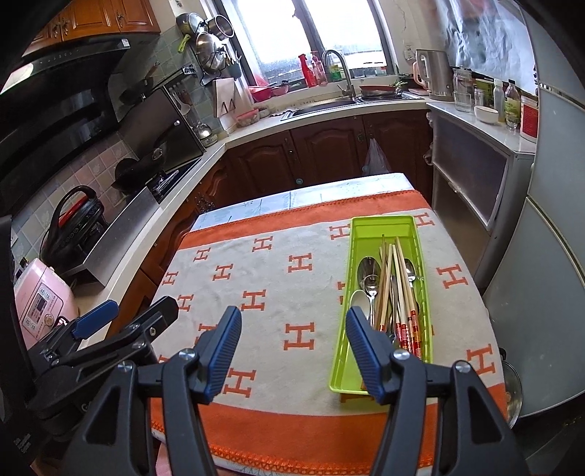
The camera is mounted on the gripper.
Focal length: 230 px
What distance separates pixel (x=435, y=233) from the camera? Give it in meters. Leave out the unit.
0.368

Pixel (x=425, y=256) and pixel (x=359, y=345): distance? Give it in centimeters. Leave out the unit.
32.3

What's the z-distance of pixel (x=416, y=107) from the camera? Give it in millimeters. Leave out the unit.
805

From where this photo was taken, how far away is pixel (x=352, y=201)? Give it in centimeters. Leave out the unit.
51.4

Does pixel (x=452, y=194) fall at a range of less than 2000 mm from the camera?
Yes.

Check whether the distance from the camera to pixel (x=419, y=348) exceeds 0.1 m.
Yes.

